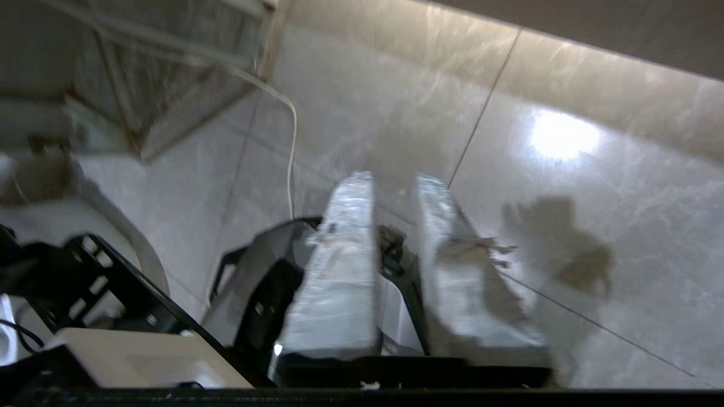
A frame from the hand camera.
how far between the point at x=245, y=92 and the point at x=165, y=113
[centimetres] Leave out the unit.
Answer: 37.4
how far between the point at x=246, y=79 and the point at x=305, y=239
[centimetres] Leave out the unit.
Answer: 54.3
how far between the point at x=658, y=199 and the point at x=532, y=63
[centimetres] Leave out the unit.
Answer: 33.0
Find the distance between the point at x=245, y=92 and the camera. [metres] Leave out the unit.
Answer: 1.037
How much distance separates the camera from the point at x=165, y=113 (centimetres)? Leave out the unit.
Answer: 121.8
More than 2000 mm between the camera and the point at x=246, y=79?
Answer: no
